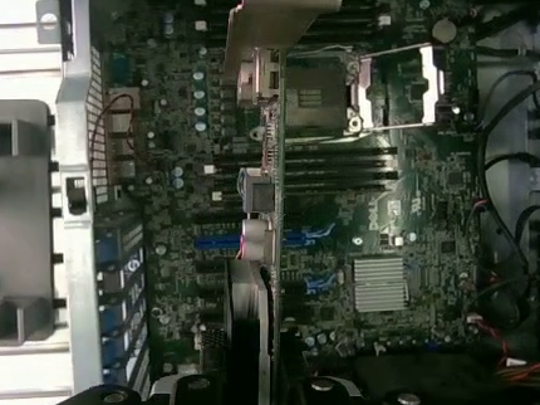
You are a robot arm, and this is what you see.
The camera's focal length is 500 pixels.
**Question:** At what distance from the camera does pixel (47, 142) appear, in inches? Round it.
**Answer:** 16in

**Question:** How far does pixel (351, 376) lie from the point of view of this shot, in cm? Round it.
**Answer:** 40cm

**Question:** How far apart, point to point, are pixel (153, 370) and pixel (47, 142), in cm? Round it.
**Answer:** 21cm

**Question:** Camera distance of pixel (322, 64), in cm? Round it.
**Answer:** 41cm

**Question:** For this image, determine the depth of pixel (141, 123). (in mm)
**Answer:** 398mm

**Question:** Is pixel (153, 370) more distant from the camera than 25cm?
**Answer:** yes

